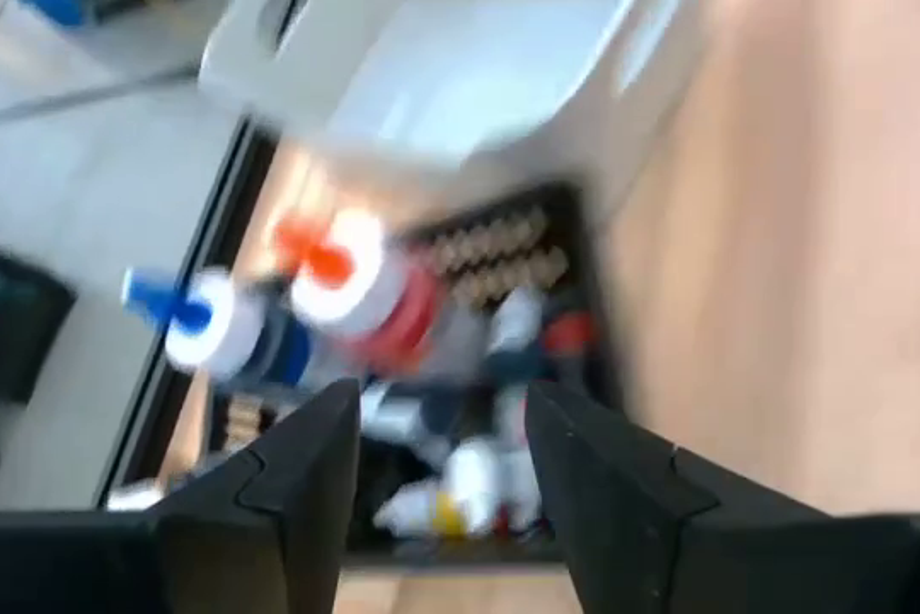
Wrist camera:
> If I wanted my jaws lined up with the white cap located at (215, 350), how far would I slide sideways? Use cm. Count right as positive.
-6.4
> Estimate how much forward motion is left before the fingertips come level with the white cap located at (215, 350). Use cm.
5.4
